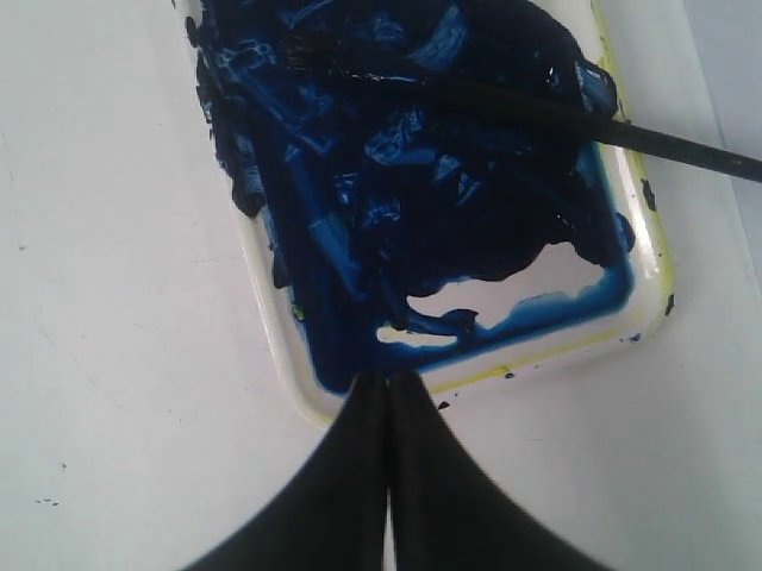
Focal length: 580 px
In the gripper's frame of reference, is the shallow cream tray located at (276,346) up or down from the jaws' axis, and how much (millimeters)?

down: 59 mm

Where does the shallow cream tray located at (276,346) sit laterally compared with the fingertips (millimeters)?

left: 49 mm

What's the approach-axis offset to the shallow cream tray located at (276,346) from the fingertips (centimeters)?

13.4 cm

